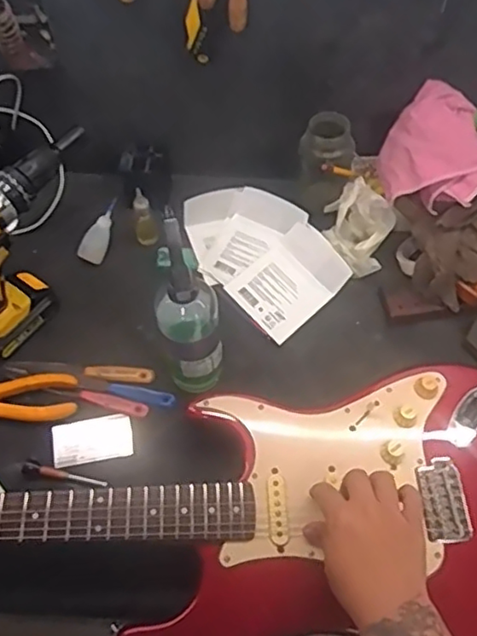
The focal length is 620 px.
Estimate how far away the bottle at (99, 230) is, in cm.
82.5
